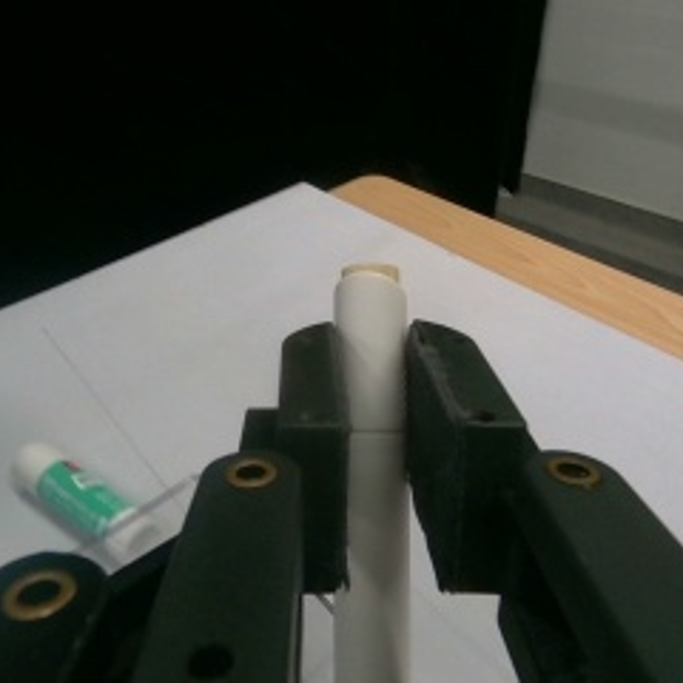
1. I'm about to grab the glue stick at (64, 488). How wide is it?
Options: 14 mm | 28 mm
28 mm
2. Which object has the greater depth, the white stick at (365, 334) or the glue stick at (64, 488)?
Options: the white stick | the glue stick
the glue stick
